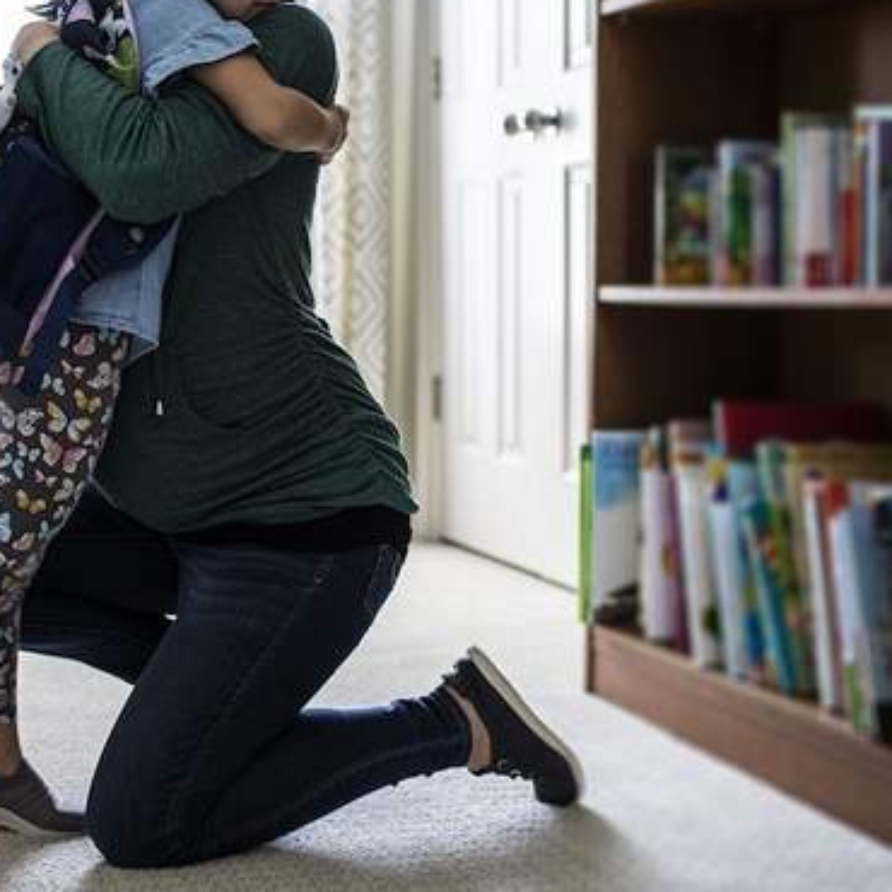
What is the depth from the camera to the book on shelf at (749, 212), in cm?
169.3
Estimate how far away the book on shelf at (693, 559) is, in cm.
177.9
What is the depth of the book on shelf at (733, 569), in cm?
172.1
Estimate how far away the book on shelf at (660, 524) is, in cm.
185.4
